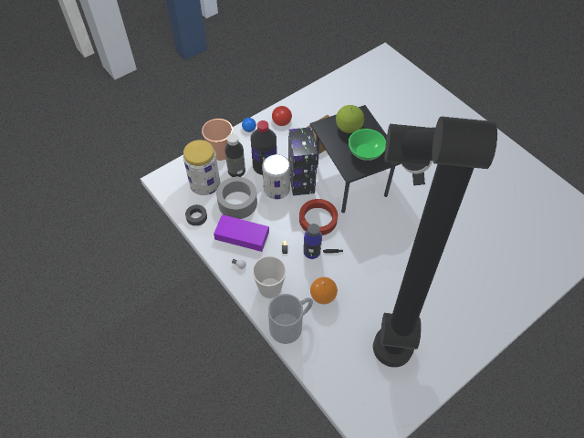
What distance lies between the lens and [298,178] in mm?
1478

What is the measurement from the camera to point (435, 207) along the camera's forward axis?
2.924 ft

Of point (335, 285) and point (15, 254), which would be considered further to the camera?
point (15, 254)

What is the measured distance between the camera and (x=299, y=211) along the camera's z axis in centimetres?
148.6

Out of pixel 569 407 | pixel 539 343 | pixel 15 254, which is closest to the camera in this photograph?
pixel 569 407

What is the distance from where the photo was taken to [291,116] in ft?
5.44

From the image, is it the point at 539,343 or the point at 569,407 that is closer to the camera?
the point at 569,407

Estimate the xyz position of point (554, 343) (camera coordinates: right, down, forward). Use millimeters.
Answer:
(969, 460, 2063)

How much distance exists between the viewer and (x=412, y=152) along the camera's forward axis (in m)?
0.94

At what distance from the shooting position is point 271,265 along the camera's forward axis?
135.6 cm

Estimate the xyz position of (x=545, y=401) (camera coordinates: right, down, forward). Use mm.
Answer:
(882, 637, 1946)

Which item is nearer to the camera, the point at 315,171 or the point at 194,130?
the point at 315,171

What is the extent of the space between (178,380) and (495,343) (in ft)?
3.72

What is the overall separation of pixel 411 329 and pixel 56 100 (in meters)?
2.23

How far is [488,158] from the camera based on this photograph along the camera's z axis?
0.79 meters

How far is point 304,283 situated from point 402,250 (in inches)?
10.80

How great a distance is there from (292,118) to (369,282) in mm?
587

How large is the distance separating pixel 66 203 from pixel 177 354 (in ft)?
2.81

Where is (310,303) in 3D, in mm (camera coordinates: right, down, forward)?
(43, 196, 1296)

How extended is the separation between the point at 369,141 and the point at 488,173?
0.41 metres

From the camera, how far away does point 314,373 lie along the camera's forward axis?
1272 millimetres

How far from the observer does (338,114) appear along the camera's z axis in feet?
4.63

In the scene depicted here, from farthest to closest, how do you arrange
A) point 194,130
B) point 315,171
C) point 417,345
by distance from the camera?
point 194,130
point 315,171
point 417,345
